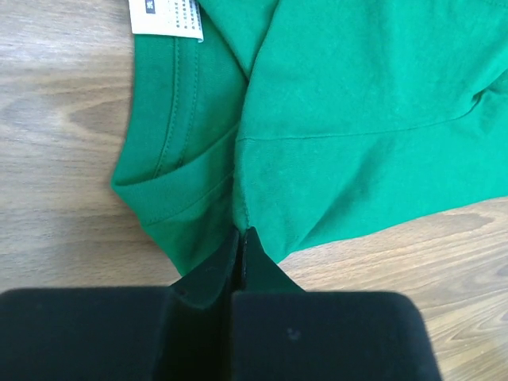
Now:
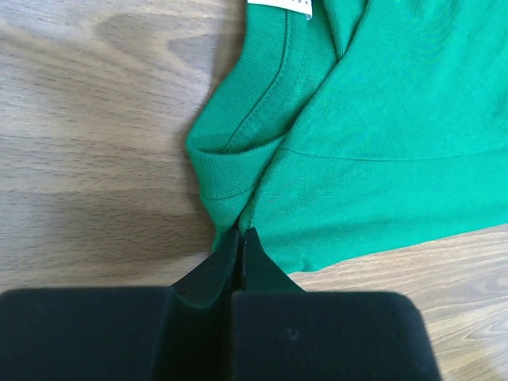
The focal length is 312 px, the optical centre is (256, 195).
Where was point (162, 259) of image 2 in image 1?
hidden
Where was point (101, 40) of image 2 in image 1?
[5, 123]
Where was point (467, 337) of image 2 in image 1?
[453, 338]
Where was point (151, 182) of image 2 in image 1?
[75, 236]
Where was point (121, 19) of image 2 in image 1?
[21, 103]
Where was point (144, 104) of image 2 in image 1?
[56, 170]
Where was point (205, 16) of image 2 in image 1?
[100, 87]
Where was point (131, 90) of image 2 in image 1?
[41, 160]
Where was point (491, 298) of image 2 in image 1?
[472, 297]
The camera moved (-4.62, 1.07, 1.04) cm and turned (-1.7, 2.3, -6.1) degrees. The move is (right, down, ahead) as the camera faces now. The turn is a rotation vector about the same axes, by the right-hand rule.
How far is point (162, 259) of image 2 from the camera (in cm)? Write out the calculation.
Match in image 1: hidden, so can't triangulate
Estimated depth ~ 14.0 cm
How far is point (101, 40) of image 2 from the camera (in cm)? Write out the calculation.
Match in image 1: (5, 123)
Lens distortion: small
With the camera's turn undone = (5, 123) rotated by (1.7, -2.3, 6.1) degrees = (-9, 82)
Disparity in x = -9 - 101 = -110 px
Pixels from centre = -9 - 256 = -265 px
Depth = (focal length * move right - pixels from centre * move ahead) / disparity = (312 * (-4.62) - (-265) * 1.04) / (-110) = (-1441.44 - (-275.6)) / (-110) = -1165.84 / (-110) = 10.6 cm
